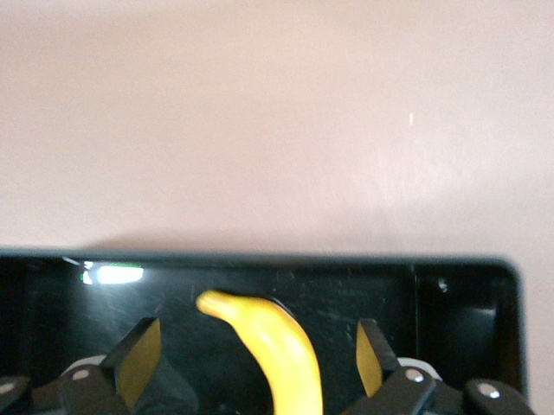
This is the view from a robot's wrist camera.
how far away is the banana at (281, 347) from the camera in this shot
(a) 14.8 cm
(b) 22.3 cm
(b)
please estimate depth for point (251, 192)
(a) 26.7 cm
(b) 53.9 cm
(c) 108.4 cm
(a)
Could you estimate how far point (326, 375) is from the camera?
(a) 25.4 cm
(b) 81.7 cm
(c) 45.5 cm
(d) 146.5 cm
(a)
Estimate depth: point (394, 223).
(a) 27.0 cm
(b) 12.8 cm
(a)
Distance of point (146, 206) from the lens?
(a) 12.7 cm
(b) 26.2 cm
(b)
